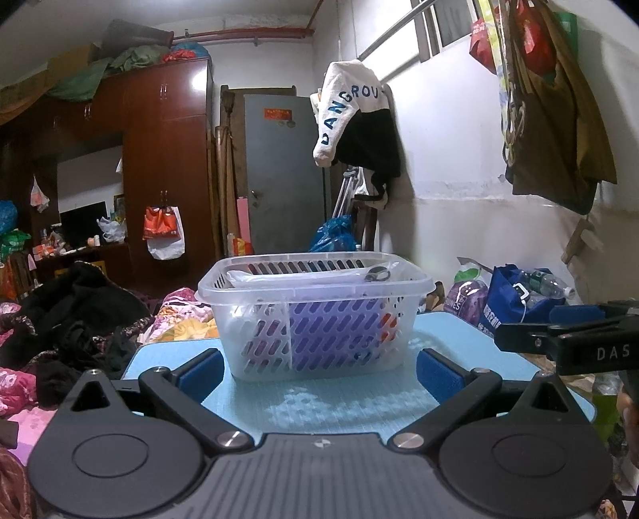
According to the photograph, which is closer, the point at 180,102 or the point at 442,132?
the point at 442,132

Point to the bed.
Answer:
(30,426)

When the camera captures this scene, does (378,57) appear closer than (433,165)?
No

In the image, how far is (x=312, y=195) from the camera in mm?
2723

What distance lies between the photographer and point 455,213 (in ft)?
3.537

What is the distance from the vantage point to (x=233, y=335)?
1.082 feet

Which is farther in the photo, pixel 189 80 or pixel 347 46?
pixel 189 80

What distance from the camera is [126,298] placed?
118.5 cm

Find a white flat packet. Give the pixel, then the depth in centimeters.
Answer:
(296, 276), 37.3 centimeters

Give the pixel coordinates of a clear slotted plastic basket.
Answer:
[256, 308]

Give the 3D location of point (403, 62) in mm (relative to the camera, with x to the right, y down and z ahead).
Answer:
(420, -1124, 1163)

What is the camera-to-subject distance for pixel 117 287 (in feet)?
3.919

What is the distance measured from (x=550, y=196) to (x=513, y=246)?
0.339 metres

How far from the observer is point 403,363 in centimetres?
39.1

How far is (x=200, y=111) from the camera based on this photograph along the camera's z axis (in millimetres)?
1975

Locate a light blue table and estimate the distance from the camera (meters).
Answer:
[360, 403], 0.313 meters

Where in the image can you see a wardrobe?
(168, 168)

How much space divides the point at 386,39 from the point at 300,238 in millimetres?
1967

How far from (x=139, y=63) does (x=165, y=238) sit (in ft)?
5.343

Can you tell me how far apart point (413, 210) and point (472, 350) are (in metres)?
1.078

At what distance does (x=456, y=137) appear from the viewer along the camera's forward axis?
0.982 m

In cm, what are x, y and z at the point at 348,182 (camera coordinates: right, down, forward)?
(18.6, -68.8, 192.9)
